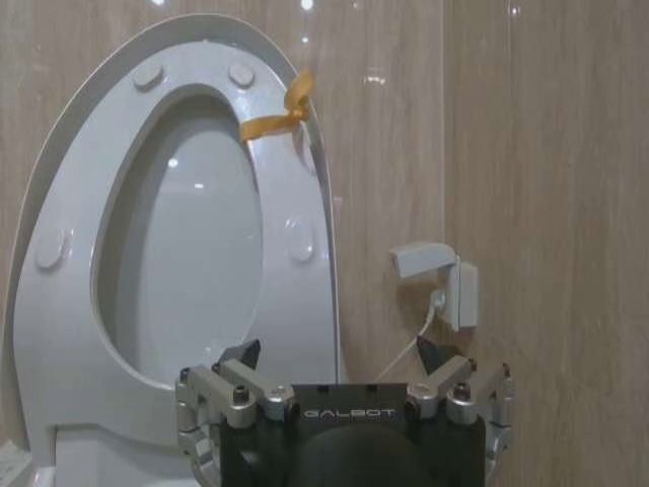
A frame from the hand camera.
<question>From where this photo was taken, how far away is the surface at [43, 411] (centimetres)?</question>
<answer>38.2 centimetres.</answer>
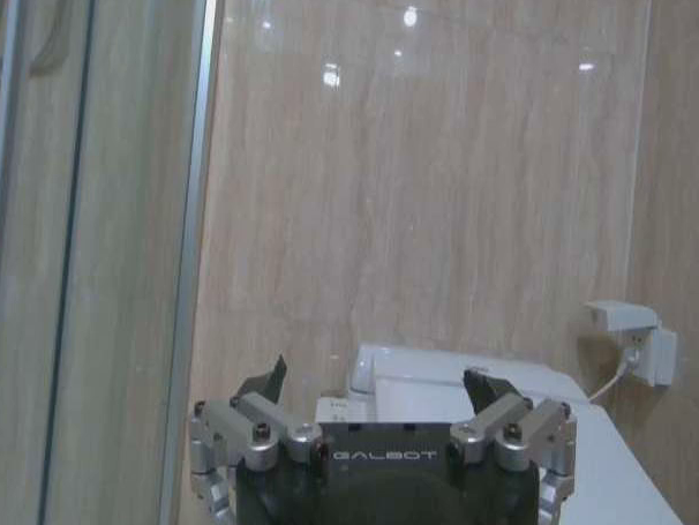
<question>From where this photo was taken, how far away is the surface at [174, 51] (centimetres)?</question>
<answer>72.3 centimetres.</answer>
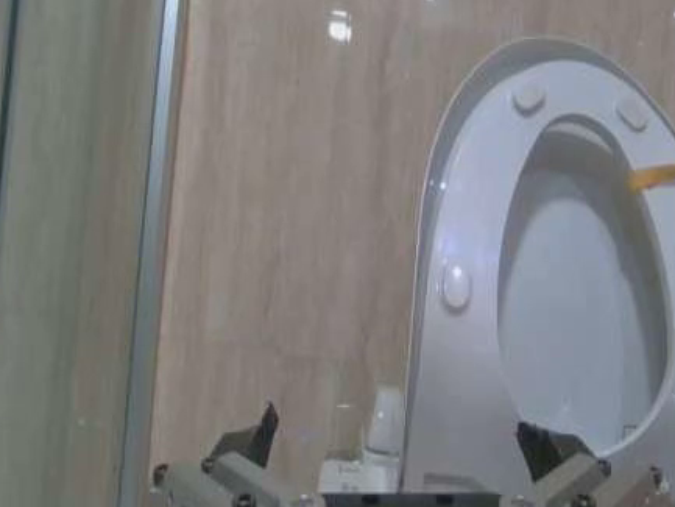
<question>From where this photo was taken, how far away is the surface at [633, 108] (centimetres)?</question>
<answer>62.1 centimetres.</answer>
